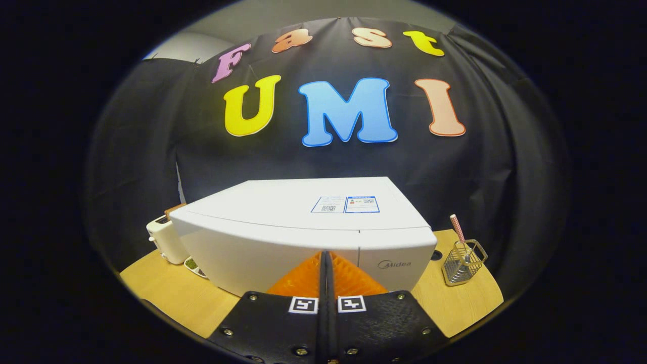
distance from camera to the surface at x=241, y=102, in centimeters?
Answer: Looks like 58.9 cm.
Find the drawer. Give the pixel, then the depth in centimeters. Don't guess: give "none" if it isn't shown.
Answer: none
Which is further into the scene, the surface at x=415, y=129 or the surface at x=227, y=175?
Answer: the surface at x=227, y=175
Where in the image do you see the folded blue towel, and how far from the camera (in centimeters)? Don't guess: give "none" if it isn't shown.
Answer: none
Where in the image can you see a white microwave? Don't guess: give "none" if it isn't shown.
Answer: x=283, y=227
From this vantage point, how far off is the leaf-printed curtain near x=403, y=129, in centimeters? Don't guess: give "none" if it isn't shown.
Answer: none
